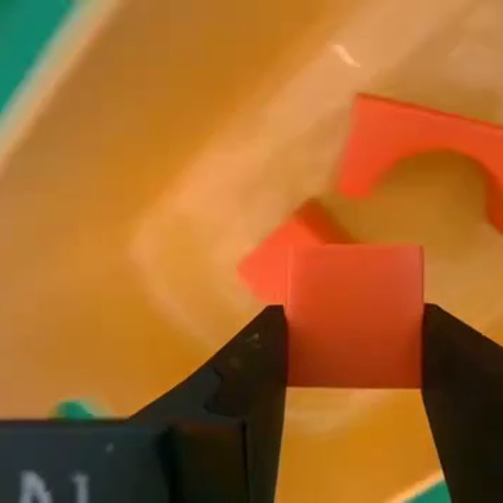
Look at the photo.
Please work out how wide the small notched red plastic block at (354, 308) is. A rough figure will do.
approximately 0.03 m
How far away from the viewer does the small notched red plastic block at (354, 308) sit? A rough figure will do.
approximately 0.10 m
